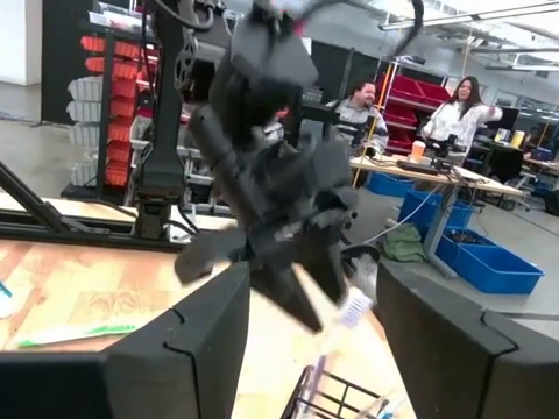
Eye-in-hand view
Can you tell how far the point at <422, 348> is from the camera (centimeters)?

Roughly 8 centimeters

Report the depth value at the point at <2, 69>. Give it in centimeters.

Roughly 422 centimeters

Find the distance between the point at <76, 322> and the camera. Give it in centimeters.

Roughly 45 centimeters

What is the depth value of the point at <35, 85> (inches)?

Roughly 172 inches

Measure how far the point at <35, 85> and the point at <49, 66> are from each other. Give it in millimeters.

Roughly 691 millimeters

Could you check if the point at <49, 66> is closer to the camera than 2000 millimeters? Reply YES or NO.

NO

